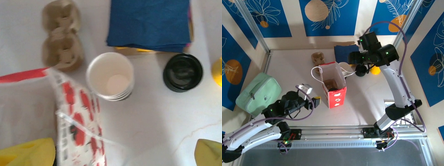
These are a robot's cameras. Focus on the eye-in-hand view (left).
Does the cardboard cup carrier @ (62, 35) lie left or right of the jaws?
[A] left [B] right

[A]

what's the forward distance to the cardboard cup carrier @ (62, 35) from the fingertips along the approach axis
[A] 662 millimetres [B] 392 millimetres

[B]

